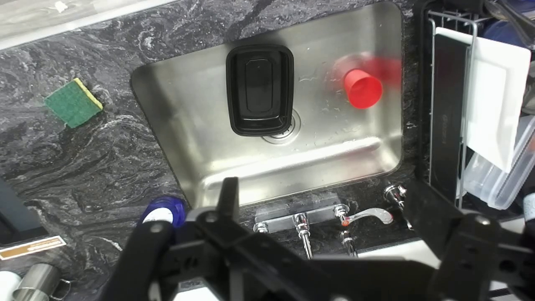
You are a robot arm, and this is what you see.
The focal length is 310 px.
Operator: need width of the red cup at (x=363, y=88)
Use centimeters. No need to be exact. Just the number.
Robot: 8
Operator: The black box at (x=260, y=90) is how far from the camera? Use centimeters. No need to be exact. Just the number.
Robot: 76
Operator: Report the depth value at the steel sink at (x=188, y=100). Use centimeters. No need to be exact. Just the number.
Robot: 76
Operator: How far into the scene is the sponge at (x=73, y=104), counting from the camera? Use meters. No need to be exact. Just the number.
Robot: 0.60
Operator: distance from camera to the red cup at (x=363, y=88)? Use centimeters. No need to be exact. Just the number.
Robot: 68
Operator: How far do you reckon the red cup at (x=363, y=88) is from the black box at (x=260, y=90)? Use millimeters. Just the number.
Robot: 244
